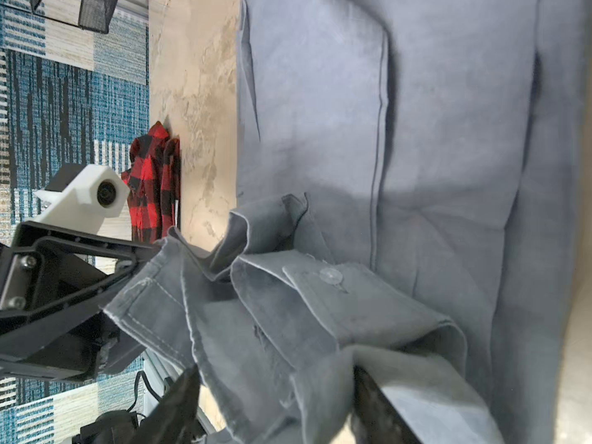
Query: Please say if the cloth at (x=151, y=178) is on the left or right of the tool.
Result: left
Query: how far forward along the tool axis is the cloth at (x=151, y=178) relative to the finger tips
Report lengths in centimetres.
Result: ~38.5 centimetres
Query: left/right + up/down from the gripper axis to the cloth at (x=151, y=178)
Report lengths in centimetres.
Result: left 19.5 centimetres; down 5.7 centimetres
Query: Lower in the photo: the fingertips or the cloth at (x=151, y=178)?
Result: the fingertips
